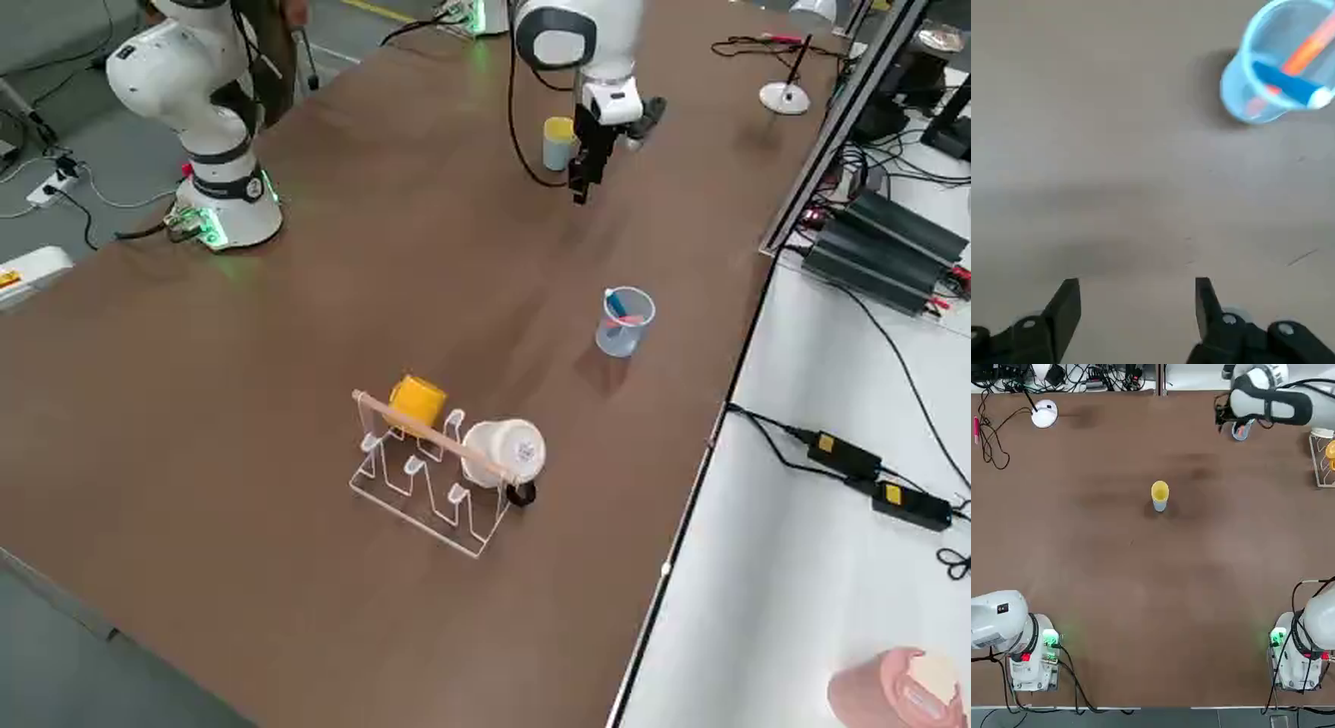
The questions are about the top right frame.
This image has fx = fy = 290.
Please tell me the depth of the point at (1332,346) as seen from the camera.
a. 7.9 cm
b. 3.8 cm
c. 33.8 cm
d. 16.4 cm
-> c
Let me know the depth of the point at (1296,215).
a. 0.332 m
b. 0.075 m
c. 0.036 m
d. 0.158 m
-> a
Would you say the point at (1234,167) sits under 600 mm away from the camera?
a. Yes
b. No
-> a
